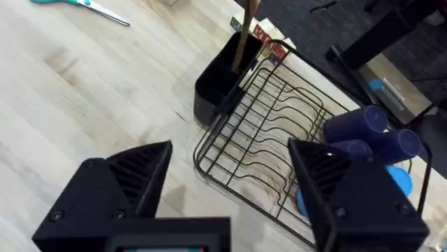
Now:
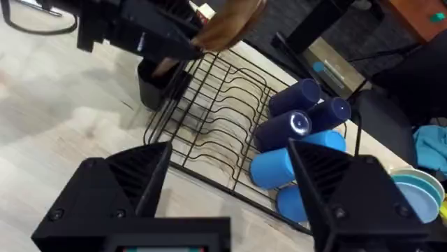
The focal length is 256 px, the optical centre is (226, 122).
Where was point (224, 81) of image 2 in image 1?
[277, 99]
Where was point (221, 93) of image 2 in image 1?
[274, 112]
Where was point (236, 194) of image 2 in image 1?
[280, 223]
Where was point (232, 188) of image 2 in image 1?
[275, 214]
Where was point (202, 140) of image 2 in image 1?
[249, 159]
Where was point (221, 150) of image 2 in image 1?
[267, 172]
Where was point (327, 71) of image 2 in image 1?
[386, 89]
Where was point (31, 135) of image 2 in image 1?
[91, 137]
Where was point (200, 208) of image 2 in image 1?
[240, 231]
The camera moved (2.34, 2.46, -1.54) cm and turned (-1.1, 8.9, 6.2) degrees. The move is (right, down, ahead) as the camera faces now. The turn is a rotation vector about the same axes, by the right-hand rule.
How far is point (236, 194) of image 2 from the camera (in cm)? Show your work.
Same point in image 1: (280, 223)
Lens distortion: small
Without the rotation = (280, 223) rotated by (1.1, -8.9, -6.2) degrees = (249, 211)
Disparity in y = 211 − 194 = 17 px
Pixels from centre = 211 − 122 = 89 px
Depth = (focal length × move down − pixels from centre × move ahead) / disparity = (256 × 2.46 − 89 × (-1.54)) / 17 = (629.76 − (-137.06)) / 17 = 766.82 / 17 = 45.1 cm
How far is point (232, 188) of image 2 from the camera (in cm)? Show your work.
Same point in image 1: (275, 214)
Lens distortion: small
Without the rotation = (275, 214) rotated by (1.1, -8.9, -6.2) degrees = (244, 203)
Disparity in y = 203 − 188 = 15 px
Pixels from centre = 203 − 122 = 81 px
Depth = (focal length × move down − pixels from centre × move ahead) / disparity = (256 × 2.46 − 81 × (-1.54)) / 15 = (629.76 − (-124.74)) / 15 = 754.5 / 15 = 50.3 cm
